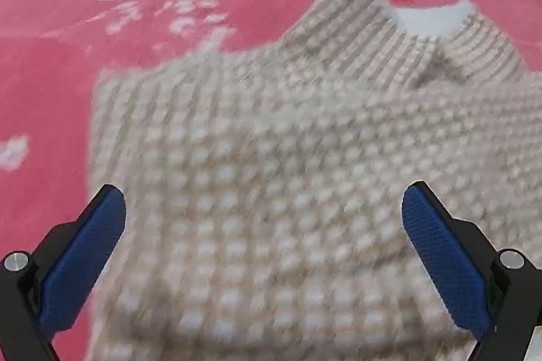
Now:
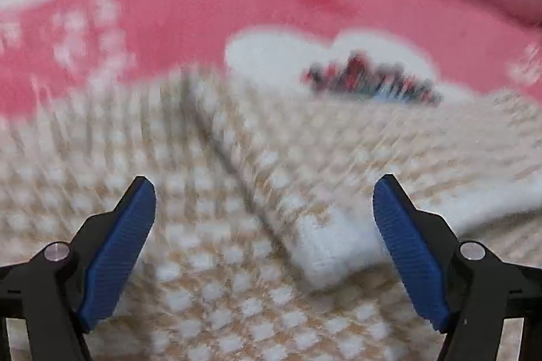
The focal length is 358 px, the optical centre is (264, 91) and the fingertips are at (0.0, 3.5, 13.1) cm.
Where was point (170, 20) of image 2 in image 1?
[261, 3]
